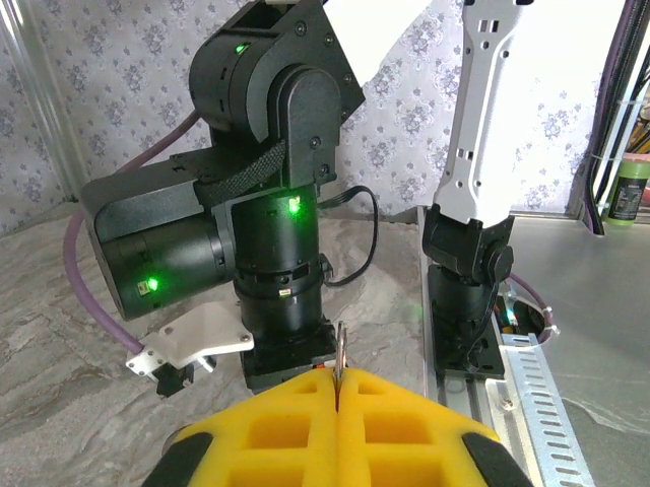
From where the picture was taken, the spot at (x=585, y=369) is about 42 cm away.
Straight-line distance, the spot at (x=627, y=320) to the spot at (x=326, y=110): 49 cm.
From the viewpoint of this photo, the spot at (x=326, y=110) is 19 cm away.
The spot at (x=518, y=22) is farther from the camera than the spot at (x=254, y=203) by 8 cm.
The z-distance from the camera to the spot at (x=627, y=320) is 48 cm.
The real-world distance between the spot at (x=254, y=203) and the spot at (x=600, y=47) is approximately 65 cm.
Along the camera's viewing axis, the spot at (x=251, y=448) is 6 cm out.
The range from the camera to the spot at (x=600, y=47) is 60 cm.
